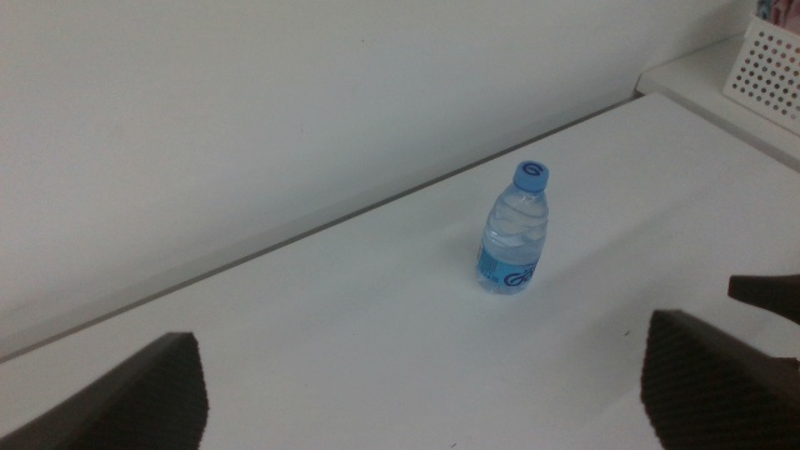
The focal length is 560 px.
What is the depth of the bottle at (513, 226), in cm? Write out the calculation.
Physical size: about 6.0 cm
Endpoints: (487, 220), (546, 235)
Apparent size = sqrt((546 - 487)^2 + (235 - 220)^2) = 61 px
Distance = focal length * physical size / apparent size = 560 * 6.0 / 61 = 55.1 cm
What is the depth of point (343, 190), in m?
0.745
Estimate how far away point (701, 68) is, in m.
0.994
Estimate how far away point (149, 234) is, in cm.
61.7
